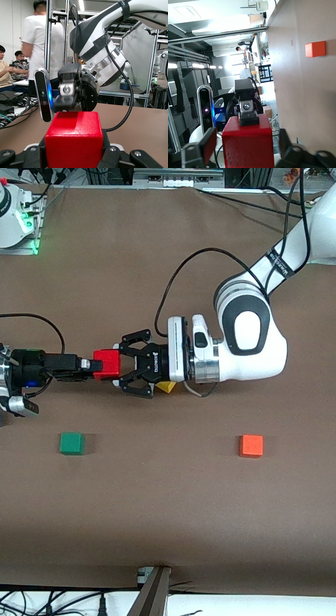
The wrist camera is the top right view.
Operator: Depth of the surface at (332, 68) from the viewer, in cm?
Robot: 43.4 cm
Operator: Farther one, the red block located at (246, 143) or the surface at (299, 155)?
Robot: the red block located at (246, 143)
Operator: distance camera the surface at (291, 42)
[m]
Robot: 0.755 m
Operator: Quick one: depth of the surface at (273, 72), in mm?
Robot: 1333 mm
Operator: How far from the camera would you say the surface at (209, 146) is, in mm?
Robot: 135 mm
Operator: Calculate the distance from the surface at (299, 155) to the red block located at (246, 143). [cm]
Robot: 5.0 cm
